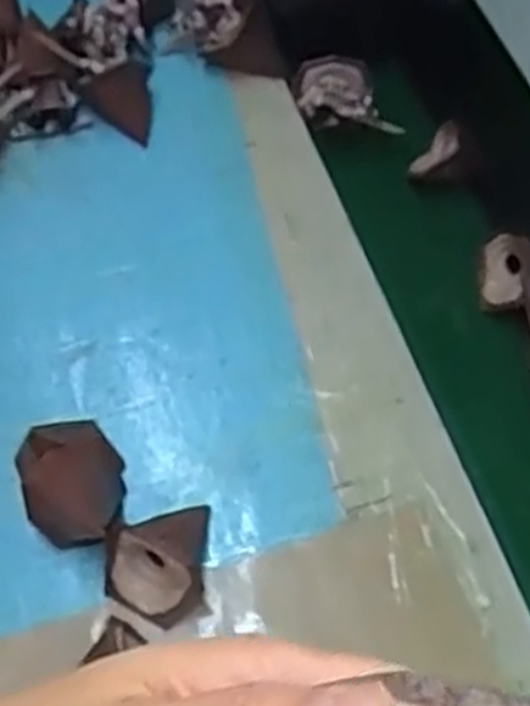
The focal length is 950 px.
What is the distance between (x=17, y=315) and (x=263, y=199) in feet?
0.705

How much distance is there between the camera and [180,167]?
31.01 inches

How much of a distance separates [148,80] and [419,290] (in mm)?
300

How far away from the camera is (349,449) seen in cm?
65.2

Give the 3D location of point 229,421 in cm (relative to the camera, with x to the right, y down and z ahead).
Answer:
(-2.4, 4.7, 66.4)

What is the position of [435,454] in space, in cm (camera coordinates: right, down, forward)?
(11.5, 6.8, 63.5)

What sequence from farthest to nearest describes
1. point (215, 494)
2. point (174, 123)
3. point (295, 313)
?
point (174, 123) > point (295, 313) > point (215, 494)

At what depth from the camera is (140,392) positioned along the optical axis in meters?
0.675

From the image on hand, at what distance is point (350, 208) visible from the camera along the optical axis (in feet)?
2.501

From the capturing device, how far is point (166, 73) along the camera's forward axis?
2.733 ft

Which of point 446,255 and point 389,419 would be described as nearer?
point 389,419

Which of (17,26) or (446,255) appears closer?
(446,255)

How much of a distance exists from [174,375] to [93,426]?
0.221ft

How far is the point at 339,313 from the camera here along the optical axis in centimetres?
71.8

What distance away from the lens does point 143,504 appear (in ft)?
2.071

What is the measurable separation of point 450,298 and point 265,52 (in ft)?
0.924

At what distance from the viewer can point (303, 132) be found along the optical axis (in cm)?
78.6

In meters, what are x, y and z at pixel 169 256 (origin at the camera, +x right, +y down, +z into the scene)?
(-0.072, -0.075, 0.736)

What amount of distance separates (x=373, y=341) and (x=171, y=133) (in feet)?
0.862

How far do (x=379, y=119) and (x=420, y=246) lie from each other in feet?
0.390

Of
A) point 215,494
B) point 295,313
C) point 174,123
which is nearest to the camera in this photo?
point 215,494

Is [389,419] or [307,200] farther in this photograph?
[307,200]

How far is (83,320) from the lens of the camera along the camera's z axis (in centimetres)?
70.7
